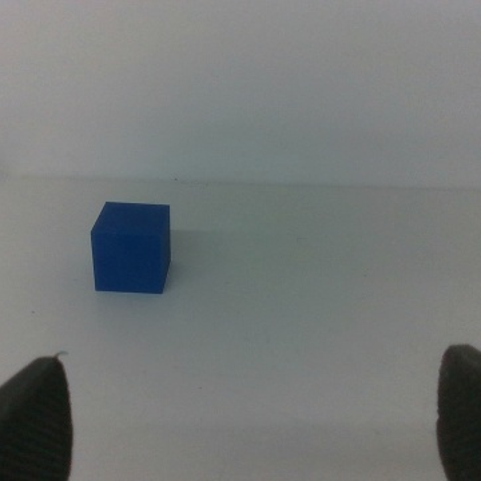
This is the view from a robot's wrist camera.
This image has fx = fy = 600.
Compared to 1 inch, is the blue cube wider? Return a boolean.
true
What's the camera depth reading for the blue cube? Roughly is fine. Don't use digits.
seventeen inches
